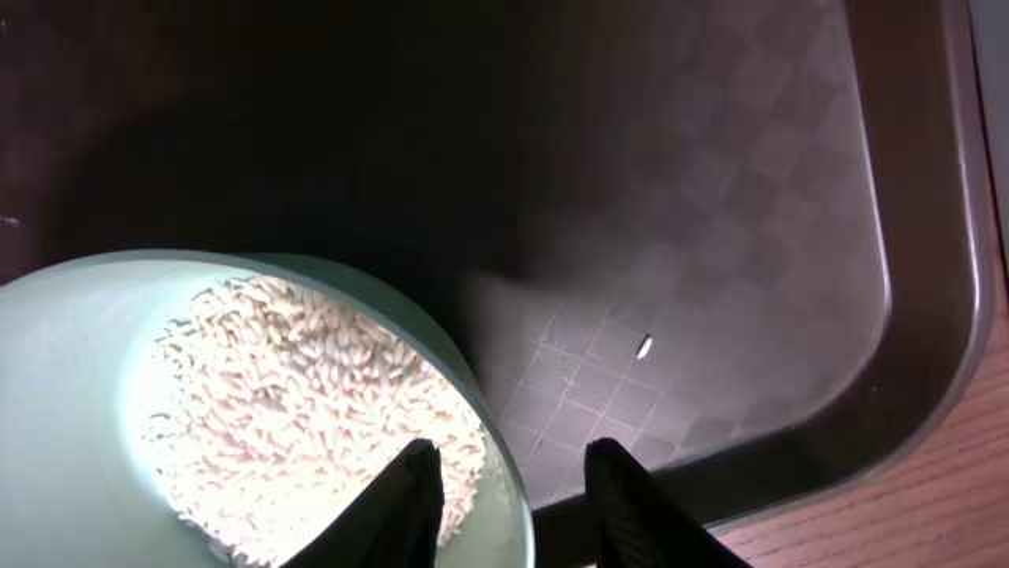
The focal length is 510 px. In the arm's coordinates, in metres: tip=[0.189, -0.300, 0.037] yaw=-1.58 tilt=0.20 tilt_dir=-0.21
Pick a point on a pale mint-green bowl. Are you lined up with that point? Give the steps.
Pale mint-green bowl: pixel (85, 513)
Spot straight below the gripper: (499, 368)
Error right in the image ≈ -0.101 m
Error up in the image ≈ -0.029 m
Image right, in the arm's axes = (cos(yaw), sin(yaw)) = (cos(-1.58), sin(-1.58)) = (-0.009, -1.000)
Image up, in the arm's axes = (-sin(yaw), cos(yaw)) = (1.000, -0.009)
Move = error right * image right + error up * image up = -0.101 * (-0.009, -1.000) + (-0.029) * (1.000, -0.009) = (-0.028, 0.101) m
Target = tip + move = (0.189, -0.300) + (-0.028, 0.101) = (0.161, -0.199) m
Length of the move = sqrt((-0.028)^2 + 0.101^2) = 0.105 m
Lined up (within 0.02 m)? 0.105 >= 0.02, so no
